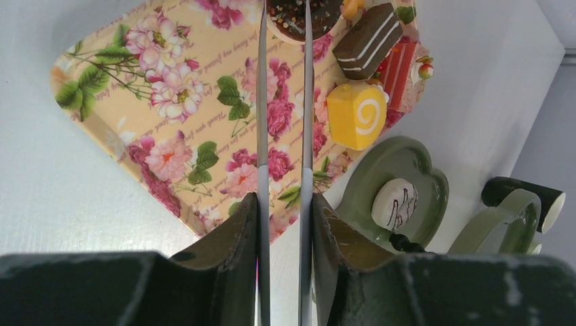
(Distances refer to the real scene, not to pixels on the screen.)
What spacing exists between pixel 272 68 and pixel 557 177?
2.430ft

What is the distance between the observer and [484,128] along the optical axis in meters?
0.507

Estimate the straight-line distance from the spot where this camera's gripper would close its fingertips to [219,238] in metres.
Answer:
0.065

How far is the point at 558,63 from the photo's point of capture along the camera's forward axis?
0.613m

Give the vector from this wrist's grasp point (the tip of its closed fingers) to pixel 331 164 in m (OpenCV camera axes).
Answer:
(0.046, -0.017, 0.163)

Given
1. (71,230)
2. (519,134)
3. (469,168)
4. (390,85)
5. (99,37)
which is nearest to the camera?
(99,37)

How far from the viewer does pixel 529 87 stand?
0.565m

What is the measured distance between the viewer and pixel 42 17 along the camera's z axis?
0.154m

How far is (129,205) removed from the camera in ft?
0.696

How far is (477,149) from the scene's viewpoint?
522 millimetres

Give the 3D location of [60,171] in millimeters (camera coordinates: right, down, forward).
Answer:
(-144, 5, 181)

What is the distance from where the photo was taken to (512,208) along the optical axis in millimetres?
288

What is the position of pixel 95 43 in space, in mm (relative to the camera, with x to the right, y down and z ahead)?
(-109, -68, 162)

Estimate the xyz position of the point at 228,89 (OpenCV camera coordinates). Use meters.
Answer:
(-0.046, -0.057, 0.221)

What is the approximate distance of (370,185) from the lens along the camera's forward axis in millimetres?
361

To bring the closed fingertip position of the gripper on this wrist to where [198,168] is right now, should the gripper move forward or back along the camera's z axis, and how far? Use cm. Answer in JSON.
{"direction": "forward", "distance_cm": 8.0}

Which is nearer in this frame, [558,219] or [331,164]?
[331,164]

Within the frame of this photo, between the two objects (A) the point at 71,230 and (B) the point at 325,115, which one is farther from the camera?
(B) the point at 325,115

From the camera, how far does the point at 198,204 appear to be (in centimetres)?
24.0

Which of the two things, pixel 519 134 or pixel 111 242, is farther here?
pixel 519 134

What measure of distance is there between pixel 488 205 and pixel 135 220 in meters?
0.647

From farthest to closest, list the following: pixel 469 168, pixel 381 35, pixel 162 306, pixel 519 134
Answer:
pixel 519 134
pixel 469 168
pixel 381 35
pixel 162 306

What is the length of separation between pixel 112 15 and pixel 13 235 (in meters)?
0.147

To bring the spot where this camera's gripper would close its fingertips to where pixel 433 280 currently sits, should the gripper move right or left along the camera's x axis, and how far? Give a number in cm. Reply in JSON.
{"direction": "right", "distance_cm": 1.7}

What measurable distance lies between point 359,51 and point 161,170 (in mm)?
188

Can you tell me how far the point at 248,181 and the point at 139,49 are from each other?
130 mm

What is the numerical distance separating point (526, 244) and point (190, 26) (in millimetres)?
439
